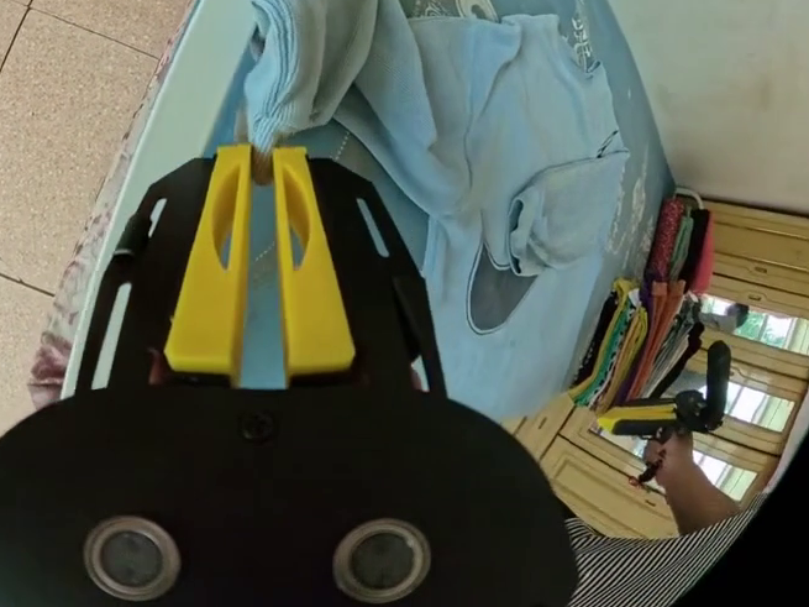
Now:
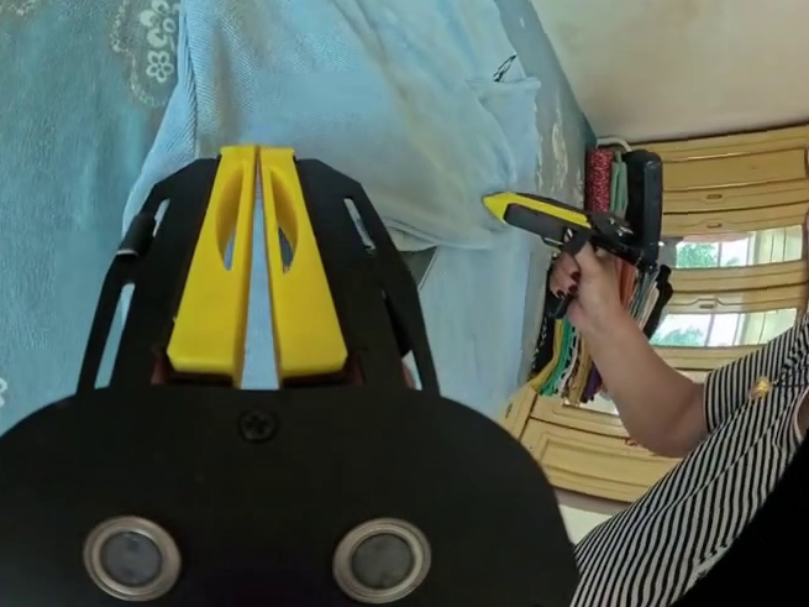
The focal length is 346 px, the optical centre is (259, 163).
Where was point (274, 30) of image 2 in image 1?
[496, 149]
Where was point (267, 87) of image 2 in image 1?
[488, 183]
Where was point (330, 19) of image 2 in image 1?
[520, 138]
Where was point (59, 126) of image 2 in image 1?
[410, 206]
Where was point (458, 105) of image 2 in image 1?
[571, 180]
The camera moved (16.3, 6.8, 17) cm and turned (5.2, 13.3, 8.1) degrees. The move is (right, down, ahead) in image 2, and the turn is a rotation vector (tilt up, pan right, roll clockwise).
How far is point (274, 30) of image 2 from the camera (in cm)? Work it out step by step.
In image 1: (496, 149)
Lens distortion: too large to triangulate
Depth ~ 20.4 cm
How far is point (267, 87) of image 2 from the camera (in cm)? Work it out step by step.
In image 1: (488, 183)
Lens distortion: too large to triangulate
Depth ~ 20.0 cm
